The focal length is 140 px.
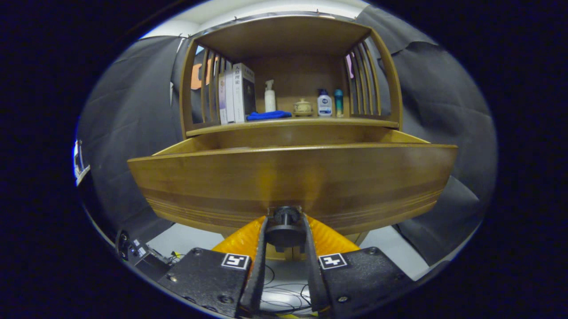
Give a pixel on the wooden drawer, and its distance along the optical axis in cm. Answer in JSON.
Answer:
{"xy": [293, 177], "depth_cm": 13.3}

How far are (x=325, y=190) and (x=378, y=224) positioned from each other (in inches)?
4.58

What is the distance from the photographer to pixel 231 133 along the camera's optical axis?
33.5 centimetres

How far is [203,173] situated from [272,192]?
0.08 meters

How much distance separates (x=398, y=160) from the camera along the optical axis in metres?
0.12

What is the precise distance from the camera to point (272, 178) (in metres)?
0.13

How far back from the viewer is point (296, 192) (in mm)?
138

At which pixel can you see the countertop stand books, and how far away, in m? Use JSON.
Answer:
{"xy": [237, 93], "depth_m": 0.422}

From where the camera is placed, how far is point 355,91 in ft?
1.55

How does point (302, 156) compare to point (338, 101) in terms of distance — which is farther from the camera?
point (338, 101)

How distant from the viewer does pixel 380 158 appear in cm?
12.4

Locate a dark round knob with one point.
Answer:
[285,219]

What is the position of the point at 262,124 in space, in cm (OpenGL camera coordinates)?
(-5.1, 8.7, -27.6)

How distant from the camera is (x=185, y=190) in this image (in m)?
0.14

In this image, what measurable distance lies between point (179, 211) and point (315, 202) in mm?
192

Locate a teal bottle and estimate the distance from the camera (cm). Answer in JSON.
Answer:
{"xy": [338, 103], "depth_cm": 54.2}

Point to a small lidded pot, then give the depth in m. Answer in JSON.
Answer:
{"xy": [303, 107], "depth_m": 0.507}

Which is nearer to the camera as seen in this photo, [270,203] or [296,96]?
[270,203]

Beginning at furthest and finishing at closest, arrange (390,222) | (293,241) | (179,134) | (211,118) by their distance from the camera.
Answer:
(179,134) > (211,118) > (390,222) > (293,241)

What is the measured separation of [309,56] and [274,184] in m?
0.68

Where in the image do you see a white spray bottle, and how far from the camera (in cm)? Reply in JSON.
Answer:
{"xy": [270, 96], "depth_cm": 52.3}

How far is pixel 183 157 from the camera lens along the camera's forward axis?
126 mm

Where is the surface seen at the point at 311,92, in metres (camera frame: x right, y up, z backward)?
(0.103, 0.346, -0.545)
